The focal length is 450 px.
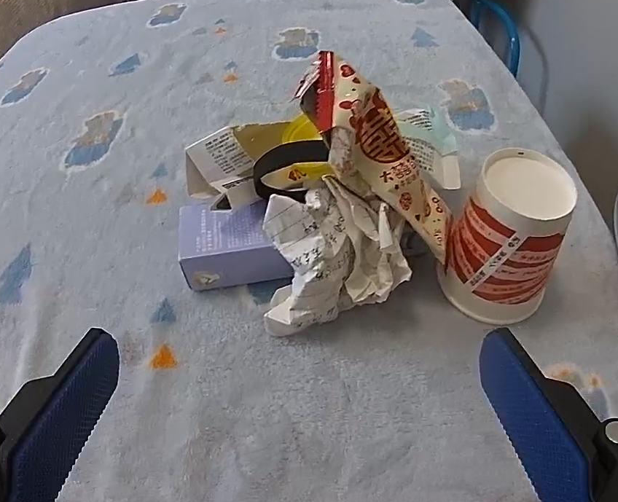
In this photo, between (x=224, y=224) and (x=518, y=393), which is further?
(x=224, y=224)

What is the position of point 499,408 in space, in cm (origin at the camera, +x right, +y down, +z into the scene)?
(4.7, 4.0, 10.0)

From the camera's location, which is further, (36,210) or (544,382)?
(36,210)

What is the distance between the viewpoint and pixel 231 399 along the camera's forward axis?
22.2 cm

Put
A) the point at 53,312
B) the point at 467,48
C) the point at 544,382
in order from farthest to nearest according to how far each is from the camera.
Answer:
the point at 467,48, the point at 53,312, the point at 544,382

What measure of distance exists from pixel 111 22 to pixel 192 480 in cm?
61.9

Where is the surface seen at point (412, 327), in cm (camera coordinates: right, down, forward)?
(5.8, 4.3, 24.5)

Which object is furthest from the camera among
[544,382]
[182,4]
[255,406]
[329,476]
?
[182,4]

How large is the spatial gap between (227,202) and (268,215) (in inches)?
1.47

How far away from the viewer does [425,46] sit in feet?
1.488

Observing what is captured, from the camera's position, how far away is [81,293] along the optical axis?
0.863ft

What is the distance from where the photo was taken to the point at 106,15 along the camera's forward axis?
57.4 centimetres

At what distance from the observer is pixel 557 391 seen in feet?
0.268

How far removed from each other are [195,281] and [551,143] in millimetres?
313

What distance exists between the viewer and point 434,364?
0.754 feet

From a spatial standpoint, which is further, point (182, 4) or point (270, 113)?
point (182, 4)

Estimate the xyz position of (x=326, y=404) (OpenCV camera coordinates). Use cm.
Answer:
(0.9, 7.8, 21.9)

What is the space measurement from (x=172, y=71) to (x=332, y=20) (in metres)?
0.211

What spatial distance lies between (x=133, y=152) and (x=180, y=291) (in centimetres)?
15.4

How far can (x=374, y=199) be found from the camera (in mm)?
228

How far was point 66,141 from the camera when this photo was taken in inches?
14.53

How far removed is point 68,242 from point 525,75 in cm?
105.7

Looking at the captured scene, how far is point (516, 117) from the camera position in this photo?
1.204 feet
